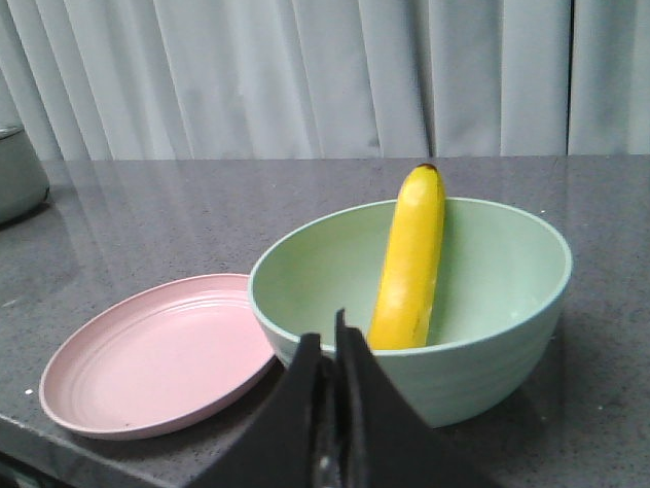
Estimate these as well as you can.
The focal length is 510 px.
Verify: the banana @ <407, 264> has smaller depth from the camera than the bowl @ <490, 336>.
No.
